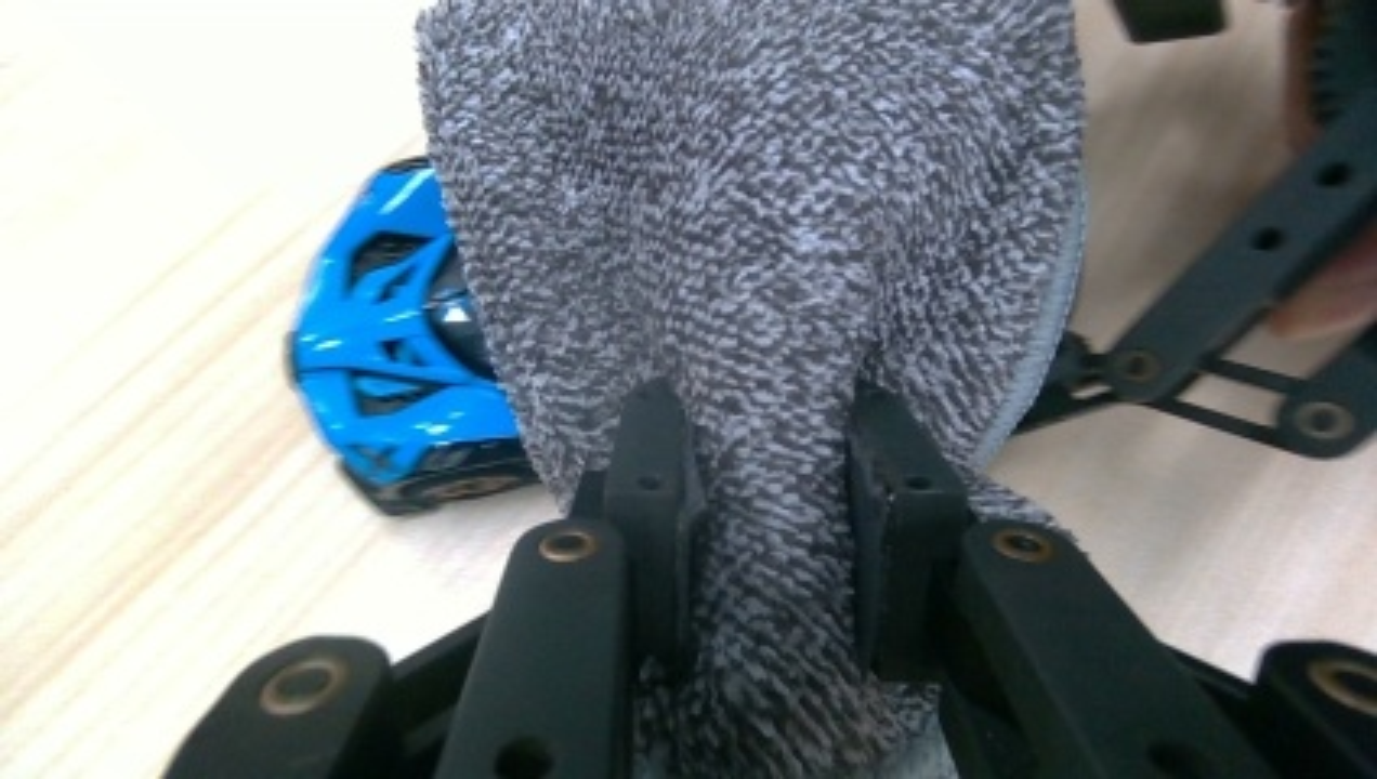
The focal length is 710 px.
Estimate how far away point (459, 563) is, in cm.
14.2
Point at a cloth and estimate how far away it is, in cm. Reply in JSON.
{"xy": [764, 245], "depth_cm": 8.3}
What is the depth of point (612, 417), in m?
0.095
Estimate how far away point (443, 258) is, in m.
0.136
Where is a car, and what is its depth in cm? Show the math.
Location: (391, 365)
Opposite edges: (344, 214), (436, 502)
Size in the image = sqrt((436 - 344)**2 + (502 - 214)**2) = 302 px
True size ~ 6.1 cm
Depth = focal length * true size / size in the image = 710 * 6.1 / 302 = 14.3 cm
